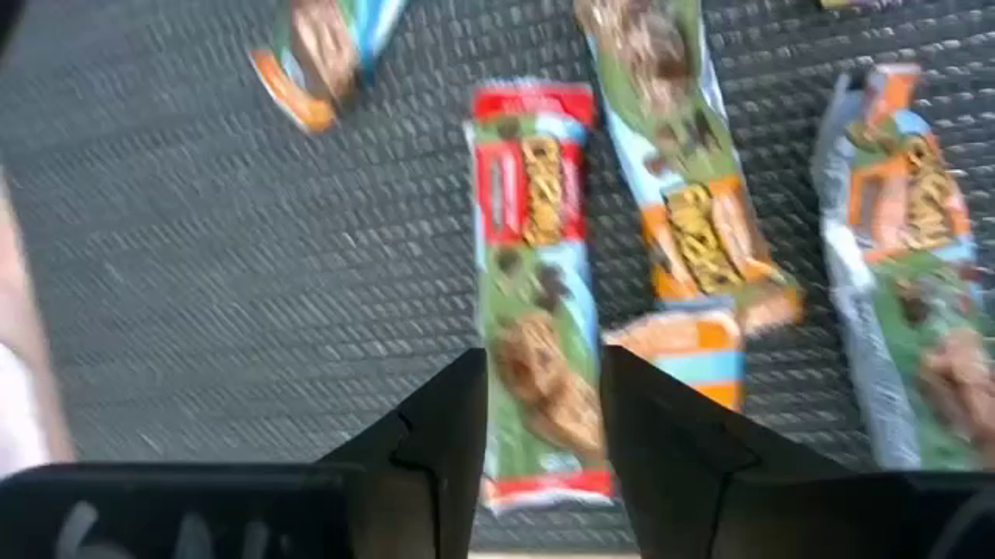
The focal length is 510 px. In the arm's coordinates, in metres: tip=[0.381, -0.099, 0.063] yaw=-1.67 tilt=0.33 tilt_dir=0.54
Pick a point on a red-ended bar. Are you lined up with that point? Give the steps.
Red-ended bar: at (538, 280)
Where the gripper would land: (568, 329)
Error right in the picture ≈ -0.010 m
Error up in the picture ≈ 0.016 m
Picture right, in the arm's axes = (cos(yaw), sin(yaw)) = (cos(-1.67), sin(-1.67)) = (-0.099, -0.995)
Picture up, in the arm's axes = (-sin(yaw), cos(yaw)) = (0.995, -0.099)
Move = error right × picture right + error up × picture up = -0.010 × (-0.099, -0.995) + 0.016 × (0.995, -0.099) = (0.017, 0.008) m
Target = tip + move = (0.381, -0.099) + (0.017, 0.008) = (0.398, -0.091) m
Distance to move = √(0.017² + 0.008²) = 0.019 m
Lined up (within 0.02 m)? 0.019 < 0.02, so yes
